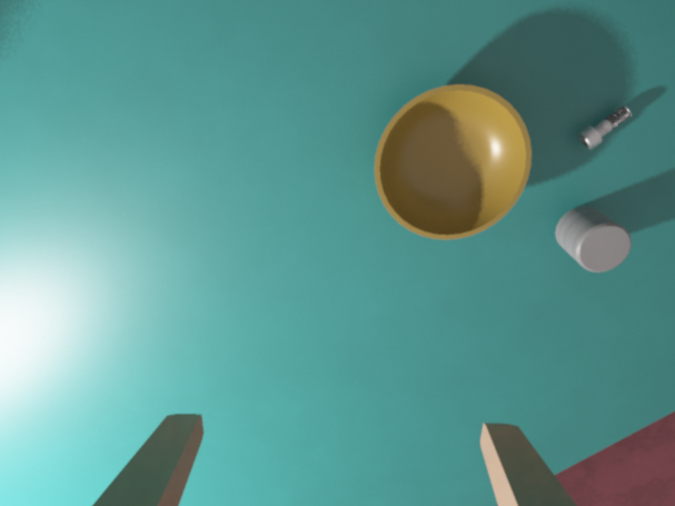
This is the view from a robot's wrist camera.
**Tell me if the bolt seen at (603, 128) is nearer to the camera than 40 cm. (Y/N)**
Y

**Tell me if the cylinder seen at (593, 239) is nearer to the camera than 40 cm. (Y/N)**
Y

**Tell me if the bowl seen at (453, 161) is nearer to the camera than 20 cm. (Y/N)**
N

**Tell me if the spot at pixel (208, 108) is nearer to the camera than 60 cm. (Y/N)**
Y

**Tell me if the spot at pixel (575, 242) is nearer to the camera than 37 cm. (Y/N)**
Y

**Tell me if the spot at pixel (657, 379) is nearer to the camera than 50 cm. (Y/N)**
Y

